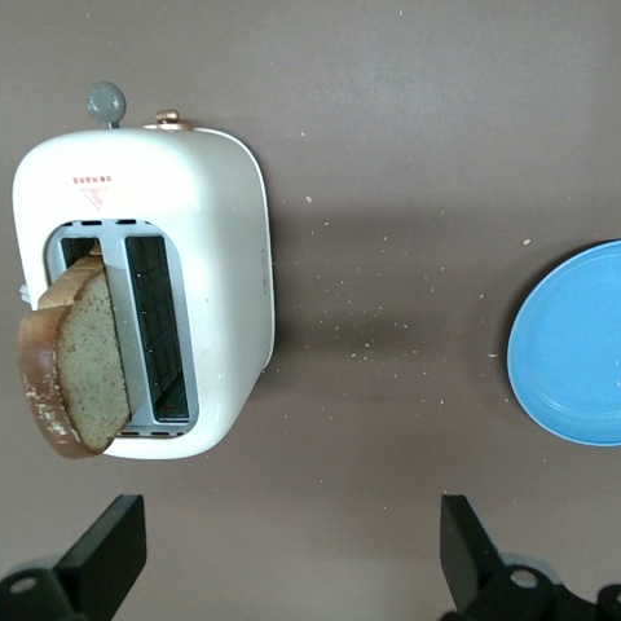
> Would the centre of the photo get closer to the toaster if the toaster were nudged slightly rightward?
Yes
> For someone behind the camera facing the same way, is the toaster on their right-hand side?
No
